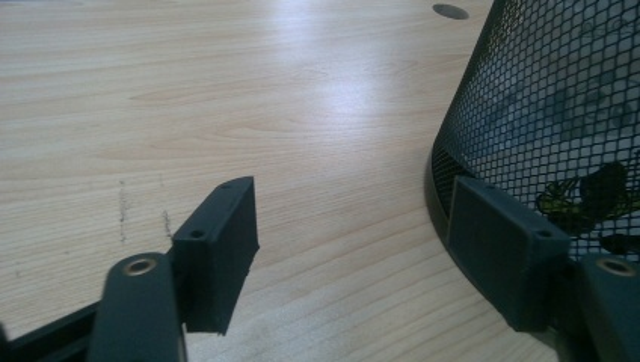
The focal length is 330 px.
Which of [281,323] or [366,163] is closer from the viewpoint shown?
[281,323]

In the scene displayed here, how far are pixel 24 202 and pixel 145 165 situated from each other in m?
0.059

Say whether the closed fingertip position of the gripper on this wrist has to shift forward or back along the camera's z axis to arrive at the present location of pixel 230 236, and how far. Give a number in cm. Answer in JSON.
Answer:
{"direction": "back", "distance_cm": 3.5}

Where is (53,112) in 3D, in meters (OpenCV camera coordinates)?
(-0.175, -0.045, 0.214)

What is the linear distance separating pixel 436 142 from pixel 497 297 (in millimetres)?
151

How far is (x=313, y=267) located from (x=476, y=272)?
93 millimetres

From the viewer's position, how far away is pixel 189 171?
0.196 meters

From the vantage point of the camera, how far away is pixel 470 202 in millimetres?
90

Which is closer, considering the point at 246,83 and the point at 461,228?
the point at 461,228

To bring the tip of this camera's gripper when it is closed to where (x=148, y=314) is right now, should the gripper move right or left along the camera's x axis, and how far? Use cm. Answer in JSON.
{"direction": "left", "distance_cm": 3.8}

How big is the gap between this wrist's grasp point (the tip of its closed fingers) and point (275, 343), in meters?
0.076

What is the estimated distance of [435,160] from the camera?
211 millimetres

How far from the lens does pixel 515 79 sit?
14.8 centimetres

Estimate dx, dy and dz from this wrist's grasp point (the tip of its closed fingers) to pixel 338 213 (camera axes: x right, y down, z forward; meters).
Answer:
(0.001, 0.013, 0.078)

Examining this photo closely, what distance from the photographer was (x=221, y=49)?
0.292m

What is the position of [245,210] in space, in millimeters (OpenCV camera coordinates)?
(-20, 8, 91)

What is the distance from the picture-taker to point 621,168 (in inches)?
4.66

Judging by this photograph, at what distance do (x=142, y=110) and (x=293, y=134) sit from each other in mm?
106

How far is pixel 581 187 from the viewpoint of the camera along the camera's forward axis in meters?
0.131

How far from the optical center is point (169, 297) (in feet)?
0.183

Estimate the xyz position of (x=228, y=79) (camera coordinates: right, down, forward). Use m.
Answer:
(-0.073, -0.081, 0.262)

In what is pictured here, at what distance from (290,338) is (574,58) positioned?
16.2 centimetres

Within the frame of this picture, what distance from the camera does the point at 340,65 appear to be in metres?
0.300

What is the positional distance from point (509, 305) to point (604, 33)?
4.26 inches

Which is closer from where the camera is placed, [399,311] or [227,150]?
[399,311]

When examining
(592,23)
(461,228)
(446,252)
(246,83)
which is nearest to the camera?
(461,228)

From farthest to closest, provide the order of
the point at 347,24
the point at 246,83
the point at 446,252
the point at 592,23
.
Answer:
1. the point at 347,24
2. the point at 246,83
3. the point at 446,252
4. the point at 592,23
